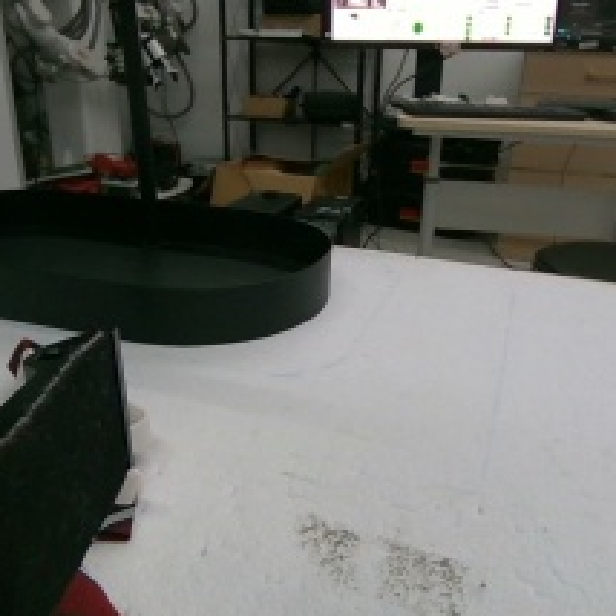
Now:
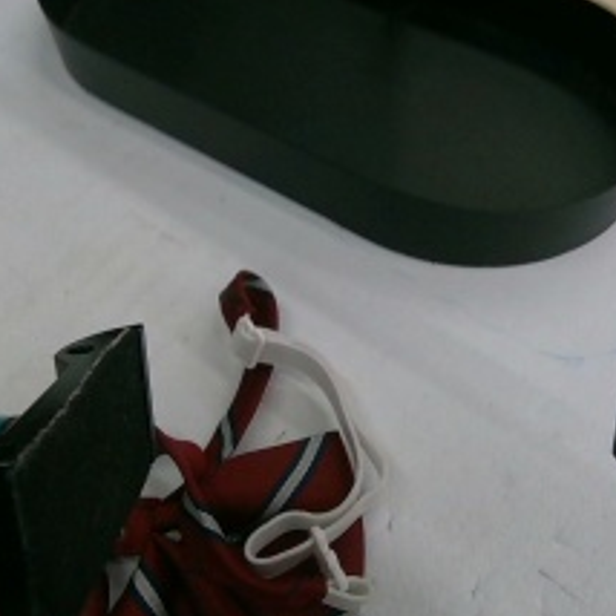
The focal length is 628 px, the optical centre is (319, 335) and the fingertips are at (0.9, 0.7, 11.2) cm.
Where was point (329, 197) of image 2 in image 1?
[99, 318]
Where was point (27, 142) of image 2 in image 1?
out of view
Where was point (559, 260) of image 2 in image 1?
[278, 337]
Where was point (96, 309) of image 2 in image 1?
out of view
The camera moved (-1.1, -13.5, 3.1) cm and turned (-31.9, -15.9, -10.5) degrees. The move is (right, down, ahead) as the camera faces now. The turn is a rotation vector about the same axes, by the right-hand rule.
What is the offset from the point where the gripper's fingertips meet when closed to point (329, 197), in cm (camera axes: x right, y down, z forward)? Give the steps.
Same point in image 1: (99, 318)
Lens distortion: small
Corrected for the turn = (99, 318) rotated by (31.9, 15.9, 10.5) degrees = (304, -99)
Shift in y = -99 - 197 = -296 px
Pixels from centre = -99 - 335 = -434 px
Depth = (focal length * move down - pixels from centre * move ahead) / shift = (628 * (-13.5) - (-434) * 3.1) / (-296) = (-8478 - (-1345.4)) / (-296) = -7132.6 / (-296) = 24.1 cm
Right of the camera = (x - centre x) * depth / focal length = (329 - 319) * 24.1 / 628 = 0.4 cm
Down from the camera = (y - centre y) * depth / focal length = (197 - 335) * 24.1 / 628 = -5.3 cm
From the fingertips = (right, down, depth) - fingertips = (0.4, -5.3, 24.1) - (0.9, 0.7, 11.2) = (-0.5, -6.0, 12.9) cm
Is that point where the fingertips would close? no
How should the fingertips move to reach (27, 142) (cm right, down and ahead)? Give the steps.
Same point in image 1: out of view, so can't triangulate
Depth ≈ 27.2 cm
Right of the camera = (x - centre x) * depth / focal length = (27 - 319) * 27.2 / 628 = -12.6 cm
Down from the camera = (y - centre y) * depth / focal length = (142 - 335) * 27.2 / 628 = -8.4 cm
From the fingertips = (right, down, depth) - fingertips = (-12.6, -8.4, 27.2) - (0.9, 0.7, 11.2) = (-13.5, -9.1, 16.0) cm
Is that point where the fingertips would close? no
